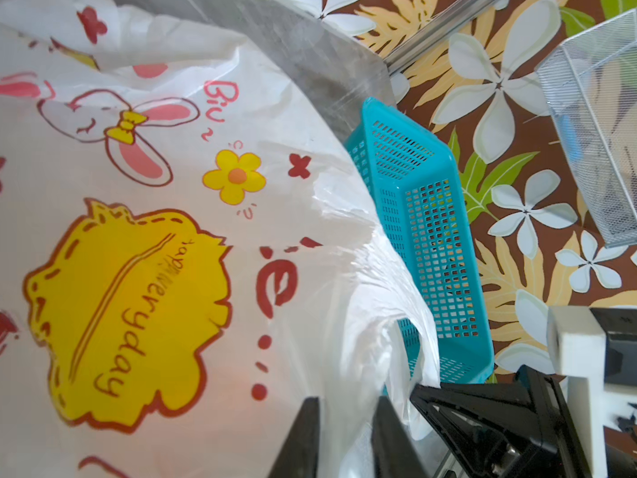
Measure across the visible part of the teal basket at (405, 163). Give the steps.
True span ≈ 39.2 cm
Edge pixels: (379, 101), (491, 374)
Span in the image = √((491 - 379)² + (374 - 101)²) = 295 px
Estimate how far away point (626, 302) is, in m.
0.488
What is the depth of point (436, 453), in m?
0.491
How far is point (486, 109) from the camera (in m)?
0.595
